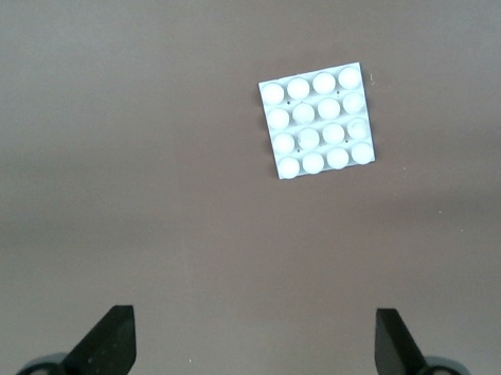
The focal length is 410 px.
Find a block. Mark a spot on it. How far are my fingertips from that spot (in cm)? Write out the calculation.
Where the fingertips would meet: at (259, 316), depth: about 16.4 cm
Block: at (316, 109), depth: about 51.7 cm
Ahead = object depth - fingertip depth = 51.7 - 16.4 = 35.3 cm
Right of the fingertips: about 4.8 cm
Down from the fingertips: about -13.2 cm
Distance = sqrt(ahead^2 + right^2 + down^2) = sqrt(35.3^2 + 4.8^2 + (-13.2)^2) = 38.0 cm
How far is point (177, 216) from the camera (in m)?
0.566
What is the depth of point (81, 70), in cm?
52.4
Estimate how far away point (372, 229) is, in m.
0.560
